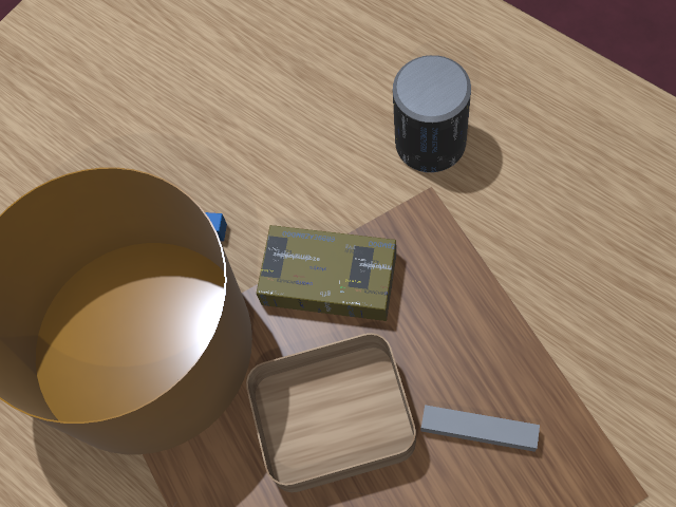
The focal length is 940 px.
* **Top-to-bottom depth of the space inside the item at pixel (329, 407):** 1.6 inches
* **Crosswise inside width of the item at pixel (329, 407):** 4.4 inches
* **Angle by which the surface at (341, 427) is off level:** 0 degrees
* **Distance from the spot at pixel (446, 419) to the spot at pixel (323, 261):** 7.4 inches
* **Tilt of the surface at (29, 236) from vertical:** 2 degrees
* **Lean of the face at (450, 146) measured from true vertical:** 0 degrees
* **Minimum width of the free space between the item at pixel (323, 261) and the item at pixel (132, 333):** 0.5 inches
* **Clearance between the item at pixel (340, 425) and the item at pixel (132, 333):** 0.5 inches
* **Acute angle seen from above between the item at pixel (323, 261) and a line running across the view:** 9 degrees
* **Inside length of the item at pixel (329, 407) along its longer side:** 5.3 inches
